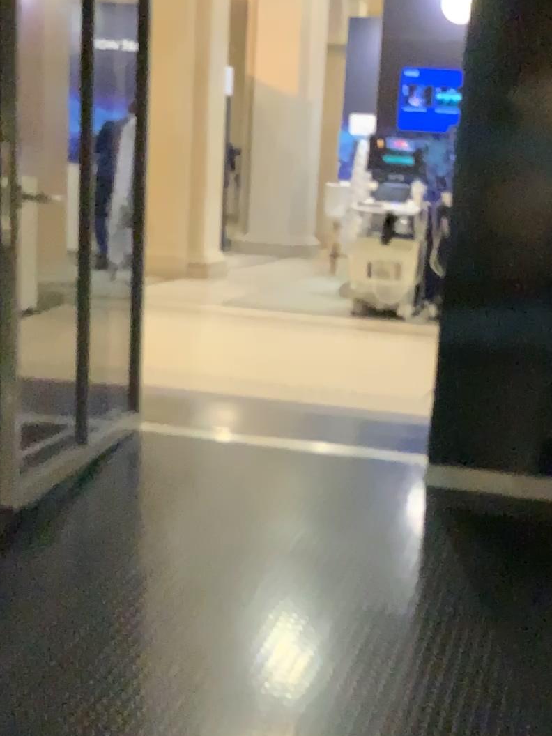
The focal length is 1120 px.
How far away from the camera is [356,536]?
3.87 metres

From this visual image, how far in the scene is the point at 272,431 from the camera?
499 cm

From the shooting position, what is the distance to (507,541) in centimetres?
392

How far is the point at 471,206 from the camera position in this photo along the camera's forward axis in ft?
14.1

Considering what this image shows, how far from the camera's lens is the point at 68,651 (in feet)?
9.91

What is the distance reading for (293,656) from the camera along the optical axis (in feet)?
9.88

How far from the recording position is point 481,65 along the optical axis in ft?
13.9

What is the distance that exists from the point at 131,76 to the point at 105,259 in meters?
0.81

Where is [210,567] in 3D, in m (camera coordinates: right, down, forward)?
(-0.21, 0.63, 3.57)

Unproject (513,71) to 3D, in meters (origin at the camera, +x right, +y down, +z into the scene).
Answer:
(0.88, -1.10, 4.18)

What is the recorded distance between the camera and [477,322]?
4286mm

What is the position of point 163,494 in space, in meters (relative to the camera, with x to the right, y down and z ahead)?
(-0.42, 0.47, 4.22)

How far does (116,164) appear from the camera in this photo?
4888 mm
